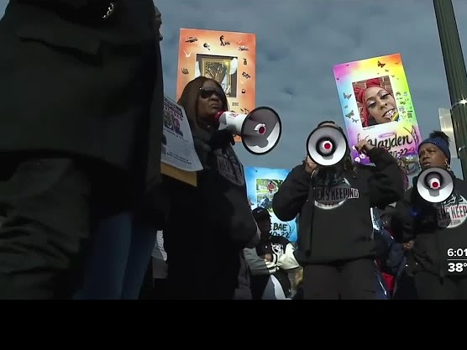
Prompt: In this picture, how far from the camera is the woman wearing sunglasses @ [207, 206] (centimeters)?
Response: The woman wearing sunglasses @ [207, 206] sits about 420.2 centimeters away.

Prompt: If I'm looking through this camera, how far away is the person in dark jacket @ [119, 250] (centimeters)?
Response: Roughly 334.6 centimeters from the viewpoint.

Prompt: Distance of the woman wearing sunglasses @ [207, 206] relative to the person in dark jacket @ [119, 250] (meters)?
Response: Close to 0.905 meters.

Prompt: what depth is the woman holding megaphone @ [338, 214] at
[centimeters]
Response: The woman holding megaphone @ [338, 214] sits about 478.4 centimeters away.

